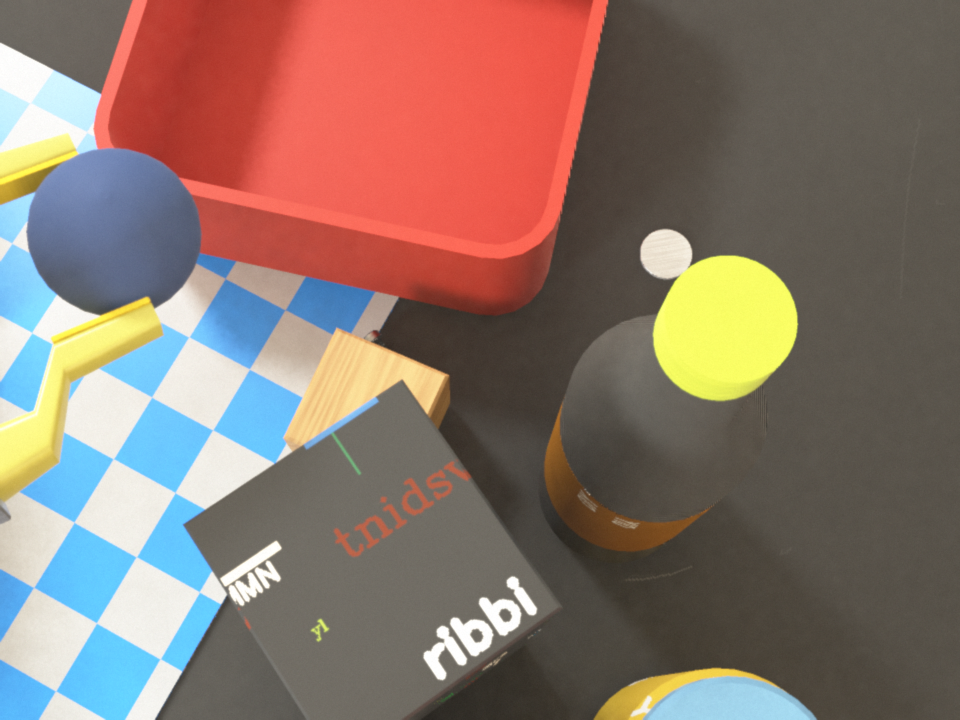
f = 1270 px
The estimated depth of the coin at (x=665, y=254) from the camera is 53.4 cm.
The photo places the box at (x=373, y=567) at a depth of 30.9 cm.
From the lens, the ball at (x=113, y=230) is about 28.1 cm away.
